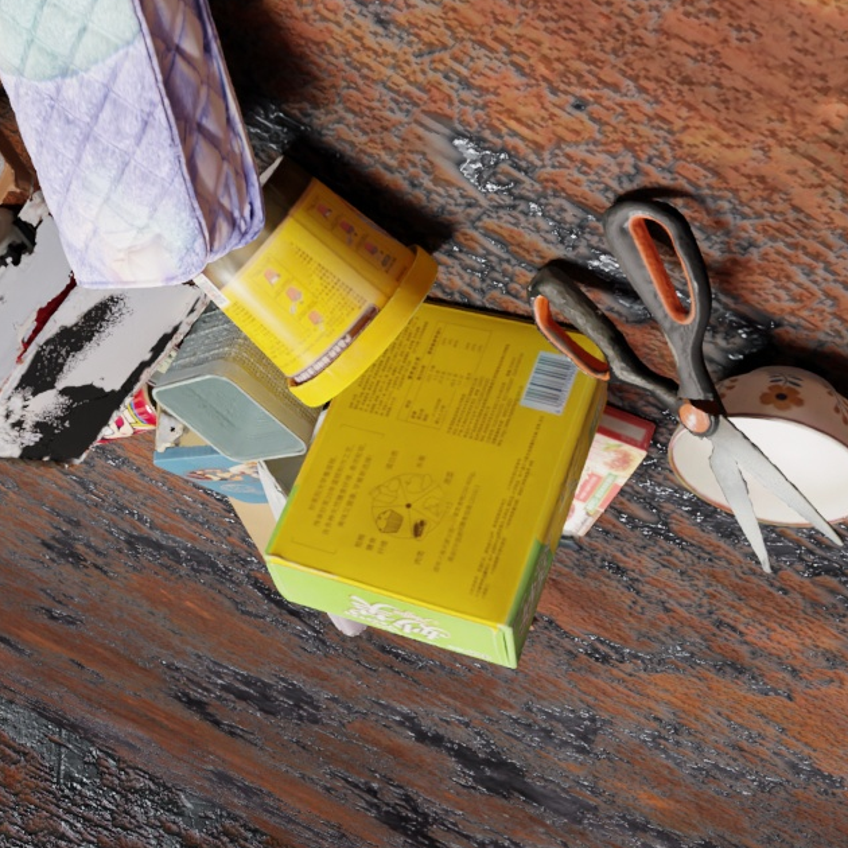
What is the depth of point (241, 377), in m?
0.809
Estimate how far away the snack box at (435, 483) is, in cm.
77.8
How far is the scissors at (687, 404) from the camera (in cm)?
68.0
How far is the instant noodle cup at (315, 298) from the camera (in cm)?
75.0
